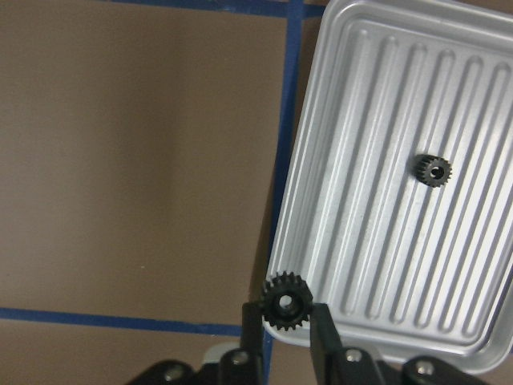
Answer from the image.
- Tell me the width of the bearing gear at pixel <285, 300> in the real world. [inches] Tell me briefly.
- About 0.9 inches.
